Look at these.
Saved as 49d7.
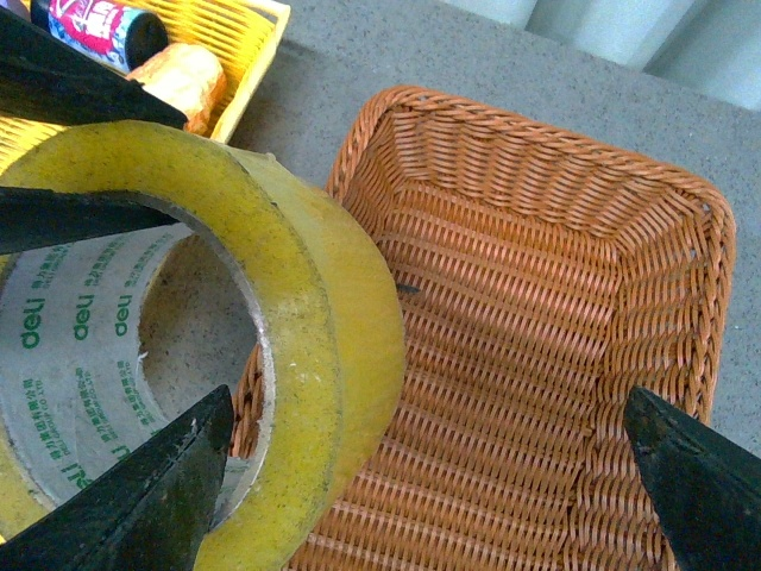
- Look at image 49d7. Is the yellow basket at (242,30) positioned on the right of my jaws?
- nope
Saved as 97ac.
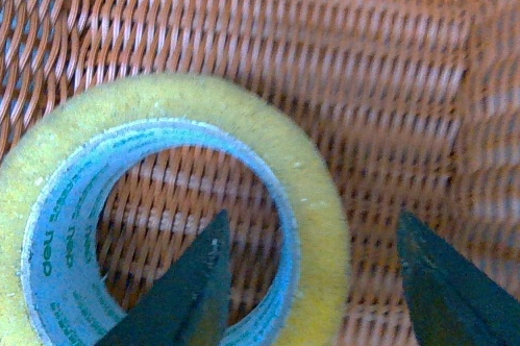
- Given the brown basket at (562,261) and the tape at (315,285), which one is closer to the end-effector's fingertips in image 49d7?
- the tape
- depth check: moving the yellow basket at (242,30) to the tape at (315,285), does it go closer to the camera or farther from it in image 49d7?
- closer
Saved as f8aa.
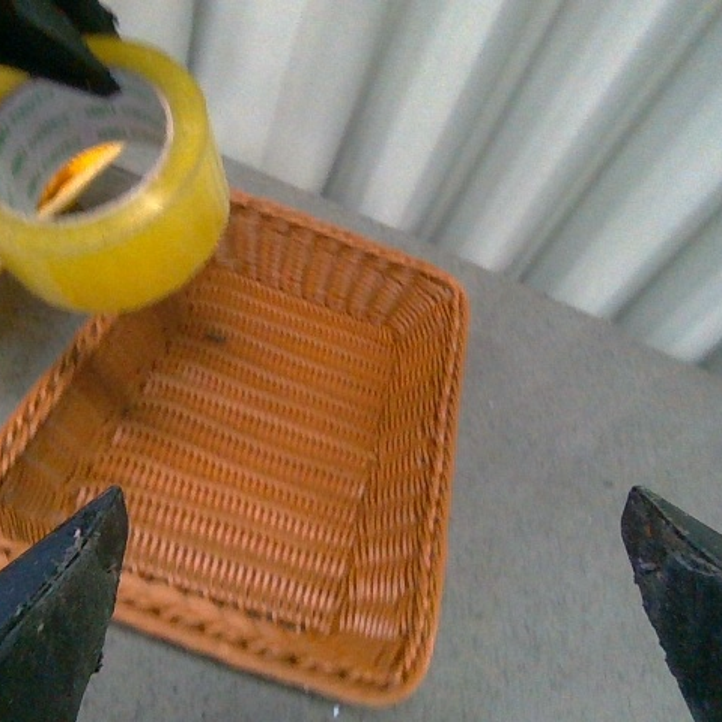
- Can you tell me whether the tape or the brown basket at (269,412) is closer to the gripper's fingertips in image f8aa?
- the tape
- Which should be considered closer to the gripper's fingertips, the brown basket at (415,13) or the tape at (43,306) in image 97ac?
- the tape
